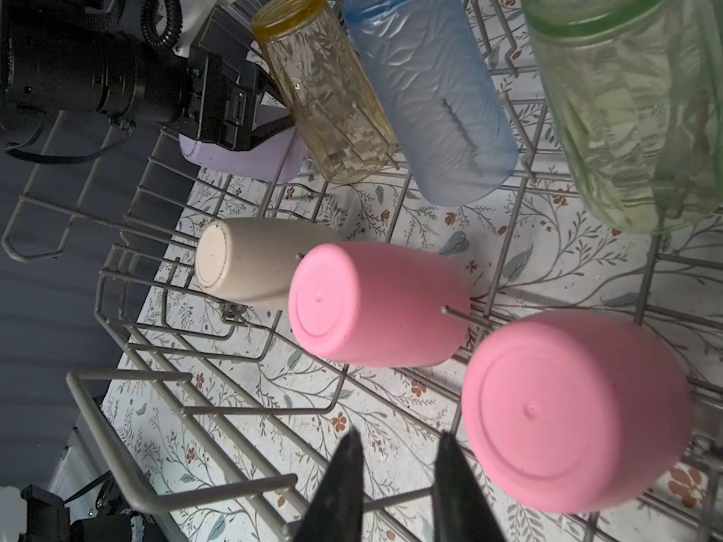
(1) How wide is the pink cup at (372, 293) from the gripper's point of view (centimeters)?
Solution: Best guess: 9 centimeters.
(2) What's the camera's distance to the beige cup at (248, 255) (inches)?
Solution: The camera is 11 inches from the beige cup at (248, 255).
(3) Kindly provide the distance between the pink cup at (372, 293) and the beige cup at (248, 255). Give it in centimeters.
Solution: About 12 centimeters apart.
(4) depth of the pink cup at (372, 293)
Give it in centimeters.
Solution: It's about 21 centimeters away.
